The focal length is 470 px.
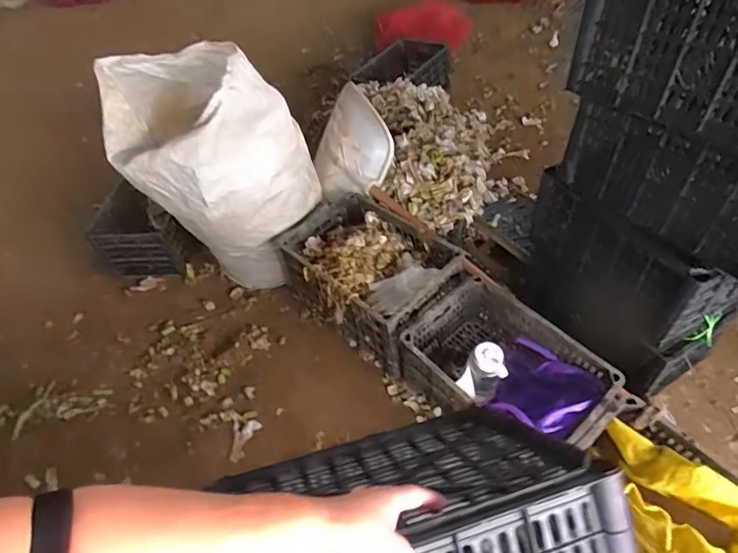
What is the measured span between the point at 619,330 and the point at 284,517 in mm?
1005

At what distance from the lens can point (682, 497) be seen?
0.904m

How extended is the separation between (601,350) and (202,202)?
3.642ft

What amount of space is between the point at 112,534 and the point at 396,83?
1.883 metres

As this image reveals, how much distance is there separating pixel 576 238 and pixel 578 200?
11.5 cm

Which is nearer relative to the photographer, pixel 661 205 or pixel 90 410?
pixel 661 205

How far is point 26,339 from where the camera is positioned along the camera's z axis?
66.42 inches

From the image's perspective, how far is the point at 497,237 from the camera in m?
1.467

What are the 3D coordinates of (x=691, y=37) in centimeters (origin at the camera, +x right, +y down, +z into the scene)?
(50.2, -37.2, 72.8)

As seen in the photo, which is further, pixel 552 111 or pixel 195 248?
pixel 552 111

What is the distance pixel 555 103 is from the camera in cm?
207.3

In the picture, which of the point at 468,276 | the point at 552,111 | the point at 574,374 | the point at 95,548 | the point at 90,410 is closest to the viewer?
the point at 95,548

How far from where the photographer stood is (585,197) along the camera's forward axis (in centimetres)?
106.9

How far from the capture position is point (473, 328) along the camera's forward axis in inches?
54.56

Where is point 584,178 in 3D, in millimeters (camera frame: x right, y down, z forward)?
(481, -219, 1040)

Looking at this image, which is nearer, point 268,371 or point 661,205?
point 661,205

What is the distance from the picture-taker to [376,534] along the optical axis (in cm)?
38.1

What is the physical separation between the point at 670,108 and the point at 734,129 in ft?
0.341

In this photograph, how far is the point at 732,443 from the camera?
1.150 metres

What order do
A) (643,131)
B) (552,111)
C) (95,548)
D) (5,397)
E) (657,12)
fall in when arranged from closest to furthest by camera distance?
(95,548) → (657,12) → (643,131) → (5,397) → (552,111)

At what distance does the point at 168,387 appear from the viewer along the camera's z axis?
1424 millimetres

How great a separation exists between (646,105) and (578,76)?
132 millimetres

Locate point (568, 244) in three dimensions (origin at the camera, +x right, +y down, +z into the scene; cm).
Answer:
(51.4, -8.2, 120.5)
